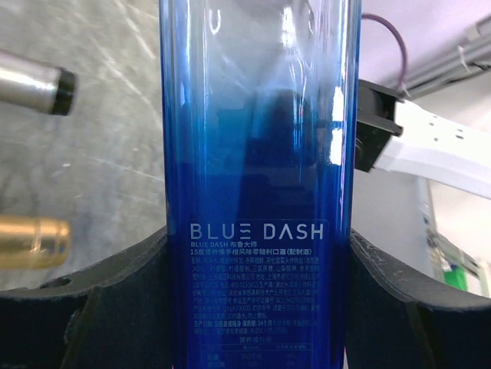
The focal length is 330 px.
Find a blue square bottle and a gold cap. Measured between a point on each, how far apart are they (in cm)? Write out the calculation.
Blue square bottle: pixel (260, 55), depth ≈ 9.4 cm
Gold cap: pixel (1, 241), depth ≈ 16.4 cm
Gap across the image ≈ 14.9 cm
Depth gap = 16.4 − 9.4 = 7.0 cm
Straight-line distance = √(gap across the image² + depth gap²) = √(14.9² + 7.0²) = 16.5 cm
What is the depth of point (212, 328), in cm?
10.4
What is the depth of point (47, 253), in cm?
17.9
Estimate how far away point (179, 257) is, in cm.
10.2
